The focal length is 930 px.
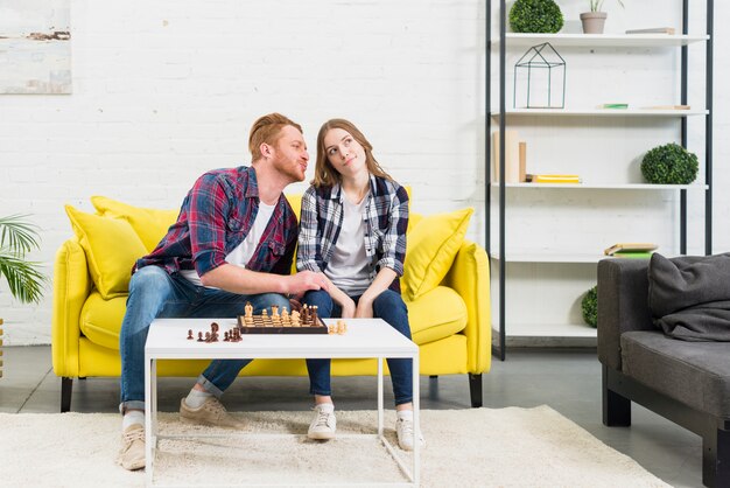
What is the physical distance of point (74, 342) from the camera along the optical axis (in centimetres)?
315

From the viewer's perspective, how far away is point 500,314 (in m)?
4.41

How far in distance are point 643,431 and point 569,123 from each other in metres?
2.15

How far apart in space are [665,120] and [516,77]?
0.81m

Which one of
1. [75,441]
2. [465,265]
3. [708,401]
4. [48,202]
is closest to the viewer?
[708,401]

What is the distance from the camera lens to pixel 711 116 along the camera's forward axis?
15.1 ft

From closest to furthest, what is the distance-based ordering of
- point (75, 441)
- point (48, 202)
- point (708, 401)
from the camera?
point (708, 401) < point (75, 441) < point (48, 202)

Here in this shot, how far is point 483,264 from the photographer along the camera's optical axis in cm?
336

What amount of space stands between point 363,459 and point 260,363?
0.68 metres

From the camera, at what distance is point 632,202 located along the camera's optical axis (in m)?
4.83

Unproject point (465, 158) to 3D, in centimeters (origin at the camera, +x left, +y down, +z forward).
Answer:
(-51, -44, 471)

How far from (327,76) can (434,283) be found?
161 cm

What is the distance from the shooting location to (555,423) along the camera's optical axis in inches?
120

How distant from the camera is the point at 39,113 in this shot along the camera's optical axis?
4.55m

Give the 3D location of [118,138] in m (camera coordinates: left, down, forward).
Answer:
(1.22, -0.52, 4.58)

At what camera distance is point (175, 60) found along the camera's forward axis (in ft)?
15.0

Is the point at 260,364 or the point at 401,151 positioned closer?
the point at 260,364

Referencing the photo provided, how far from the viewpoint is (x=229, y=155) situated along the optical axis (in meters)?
4.61

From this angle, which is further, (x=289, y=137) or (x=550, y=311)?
(x=550, y=311)

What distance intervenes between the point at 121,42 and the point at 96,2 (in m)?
0.23

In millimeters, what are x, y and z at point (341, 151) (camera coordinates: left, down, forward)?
(78, -304, 3041)

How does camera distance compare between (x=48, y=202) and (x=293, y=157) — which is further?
(x=48, y=202)

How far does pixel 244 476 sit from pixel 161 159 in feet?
8.23
